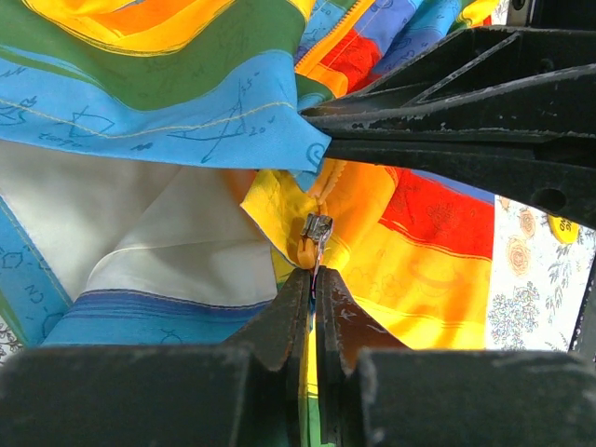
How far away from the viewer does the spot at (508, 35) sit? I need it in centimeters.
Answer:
13
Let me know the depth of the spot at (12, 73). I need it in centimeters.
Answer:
15
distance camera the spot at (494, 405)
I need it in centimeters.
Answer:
3
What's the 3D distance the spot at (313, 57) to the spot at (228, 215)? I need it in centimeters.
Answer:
12
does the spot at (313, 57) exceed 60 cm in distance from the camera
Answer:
Nope
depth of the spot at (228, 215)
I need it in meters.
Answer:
0.22
